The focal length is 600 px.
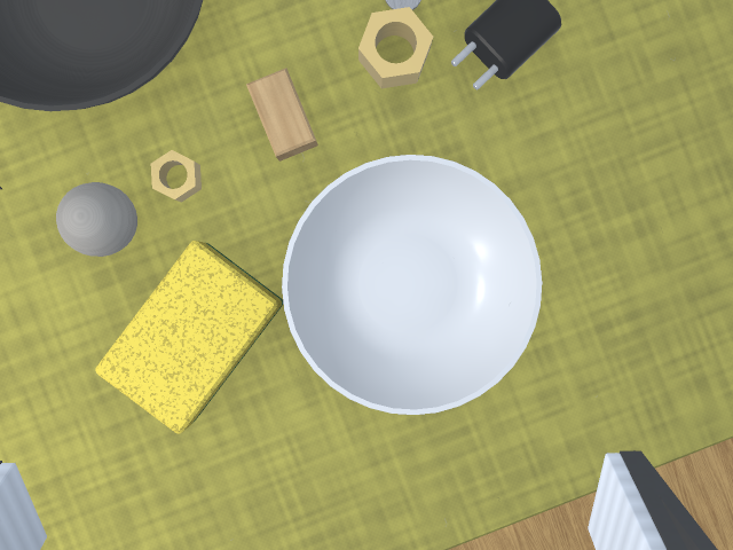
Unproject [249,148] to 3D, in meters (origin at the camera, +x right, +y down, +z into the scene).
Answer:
(-0.072, -0.078, 0.369)

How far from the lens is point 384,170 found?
13.23 inches

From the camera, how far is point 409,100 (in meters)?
0.369

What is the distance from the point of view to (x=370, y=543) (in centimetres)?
37.0

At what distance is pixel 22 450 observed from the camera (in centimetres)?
37.0

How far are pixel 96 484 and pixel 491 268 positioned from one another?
0.276 metres

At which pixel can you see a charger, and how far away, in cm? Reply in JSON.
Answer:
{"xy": [509, 36], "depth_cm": 34.5}

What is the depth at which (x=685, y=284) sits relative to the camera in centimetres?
36.9

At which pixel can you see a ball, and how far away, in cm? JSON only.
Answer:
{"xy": [96, 219], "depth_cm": 32.8}

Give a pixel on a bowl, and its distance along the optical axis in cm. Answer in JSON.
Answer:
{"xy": [411, 284], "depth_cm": 36.5}

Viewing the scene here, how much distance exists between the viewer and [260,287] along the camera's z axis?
1.152 ft

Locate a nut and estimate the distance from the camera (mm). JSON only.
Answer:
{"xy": [162, 175], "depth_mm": 361}

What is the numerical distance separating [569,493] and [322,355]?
178 mm

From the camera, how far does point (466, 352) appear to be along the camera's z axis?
354 millimetres

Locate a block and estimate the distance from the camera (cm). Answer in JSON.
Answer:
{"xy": [282, 115], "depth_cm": 35.1}

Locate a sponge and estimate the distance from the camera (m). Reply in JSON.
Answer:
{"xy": [189, 336], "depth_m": 0.343}

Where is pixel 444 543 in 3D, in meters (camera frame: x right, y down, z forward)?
(0.049, 0.166, 0.370)

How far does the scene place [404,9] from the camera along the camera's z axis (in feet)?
1.141

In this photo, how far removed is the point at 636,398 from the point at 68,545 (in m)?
0.363

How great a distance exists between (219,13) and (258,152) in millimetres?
89
